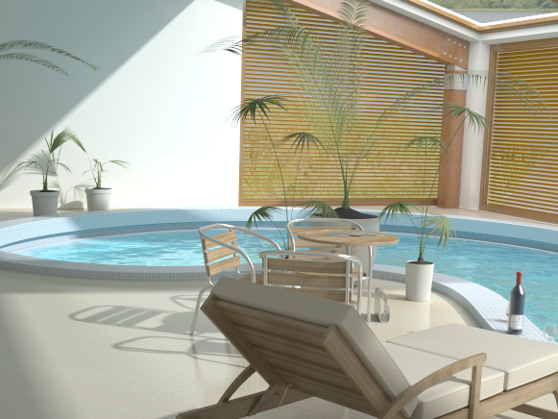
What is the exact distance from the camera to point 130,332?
5889 millimetres

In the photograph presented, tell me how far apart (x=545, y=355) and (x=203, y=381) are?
193 cm

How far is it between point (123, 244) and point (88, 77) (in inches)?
124

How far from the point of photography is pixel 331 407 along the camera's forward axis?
14.5 ft

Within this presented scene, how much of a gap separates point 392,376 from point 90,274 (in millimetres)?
5222

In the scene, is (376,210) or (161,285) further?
(376,210)

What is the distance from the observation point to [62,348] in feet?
17.9

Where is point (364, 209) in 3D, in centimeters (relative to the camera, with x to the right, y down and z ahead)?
(154, -1, 1531)

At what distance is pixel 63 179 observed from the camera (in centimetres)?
1353

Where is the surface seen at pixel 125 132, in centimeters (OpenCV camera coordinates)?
(-244, -122, 1382)

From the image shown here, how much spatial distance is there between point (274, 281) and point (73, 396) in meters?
1.34

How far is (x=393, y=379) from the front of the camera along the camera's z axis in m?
3.07

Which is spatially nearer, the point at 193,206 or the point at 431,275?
the point at 431,275

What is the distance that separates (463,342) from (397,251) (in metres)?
7.92

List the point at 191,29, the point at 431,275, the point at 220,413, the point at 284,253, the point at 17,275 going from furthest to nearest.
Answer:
the point at 191,29 → the point at 17,275 → the point at 431,275 → the point at 284,253 → the point at 220,413

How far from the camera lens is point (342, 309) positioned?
2.89m

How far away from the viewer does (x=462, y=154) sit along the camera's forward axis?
15913 mm

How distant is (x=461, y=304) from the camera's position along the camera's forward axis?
23.5 ft

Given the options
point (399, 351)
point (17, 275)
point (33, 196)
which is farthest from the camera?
point (33, 196)

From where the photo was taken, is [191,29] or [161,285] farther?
[191,29]

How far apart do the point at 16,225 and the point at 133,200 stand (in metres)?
3.26

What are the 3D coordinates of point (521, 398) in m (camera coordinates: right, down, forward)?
(1.10, 0.85, 3.76)

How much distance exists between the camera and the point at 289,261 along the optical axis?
5.05 metres
